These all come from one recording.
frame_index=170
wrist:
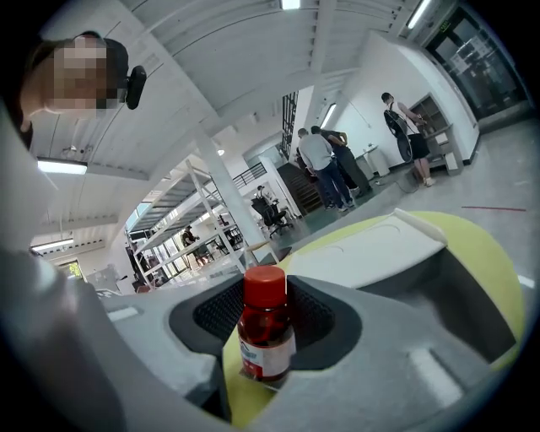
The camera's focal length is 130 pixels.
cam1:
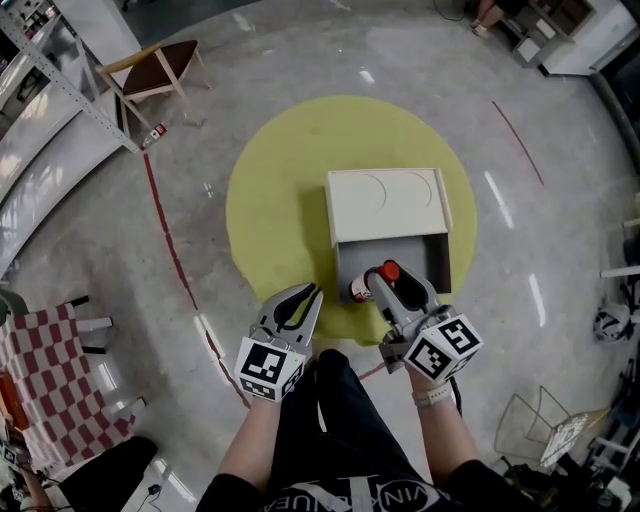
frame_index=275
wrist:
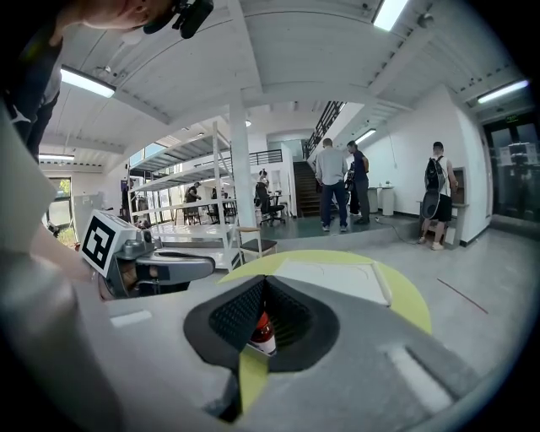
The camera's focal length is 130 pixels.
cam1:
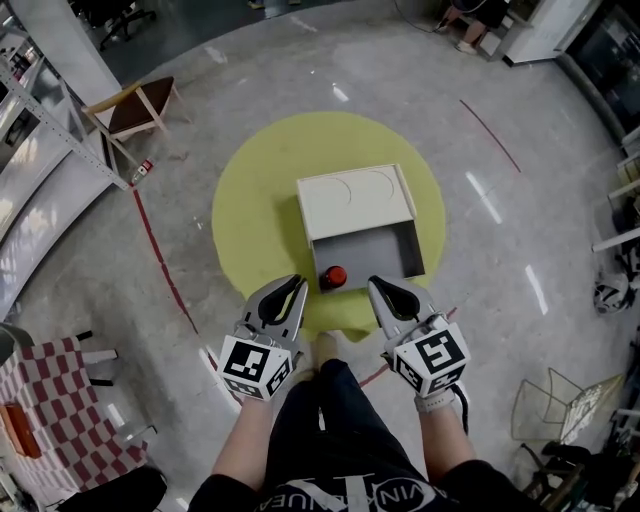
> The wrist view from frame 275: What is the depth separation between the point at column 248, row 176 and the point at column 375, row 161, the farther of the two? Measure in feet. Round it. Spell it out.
four feet
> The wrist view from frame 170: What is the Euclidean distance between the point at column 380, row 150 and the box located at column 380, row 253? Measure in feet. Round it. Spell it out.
twelve feet
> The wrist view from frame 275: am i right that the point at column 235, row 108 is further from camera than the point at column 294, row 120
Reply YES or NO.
NO
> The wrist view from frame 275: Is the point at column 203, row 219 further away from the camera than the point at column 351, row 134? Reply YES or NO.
YES
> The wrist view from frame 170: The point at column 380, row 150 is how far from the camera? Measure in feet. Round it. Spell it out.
eight feet
